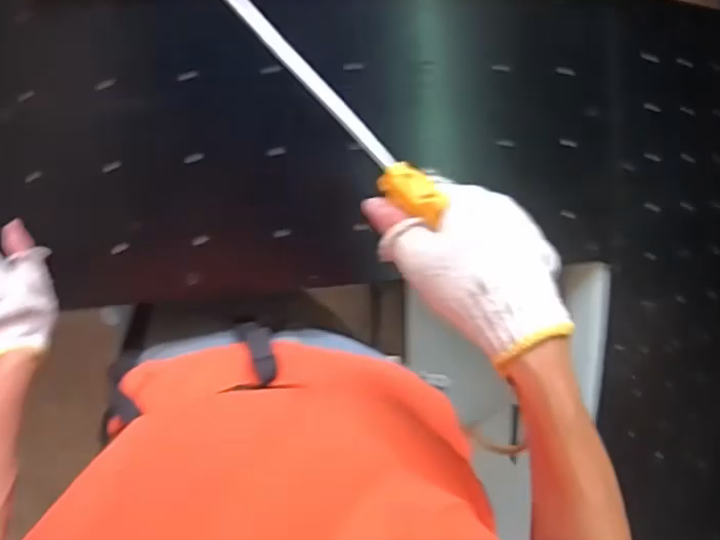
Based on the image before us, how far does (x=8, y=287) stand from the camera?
0.527 metres

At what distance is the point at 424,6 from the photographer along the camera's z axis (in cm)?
60.1

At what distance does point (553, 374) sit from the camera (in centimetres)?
38.1

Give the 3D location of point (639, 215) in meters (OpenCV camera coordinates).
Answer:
(0.337, -0.067, 0.707)

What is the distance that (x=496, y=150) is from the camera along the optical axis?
2.140ft

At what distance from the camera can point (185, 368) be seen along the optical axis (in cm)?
54.0

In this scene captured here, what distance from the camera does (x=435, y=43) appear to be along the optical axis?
611 mm

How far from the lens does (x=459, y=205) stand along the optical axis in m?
0.408

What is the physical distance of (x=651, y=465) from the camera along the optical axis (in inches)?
30.87

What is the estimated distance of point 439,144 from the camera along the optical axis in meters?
0.638
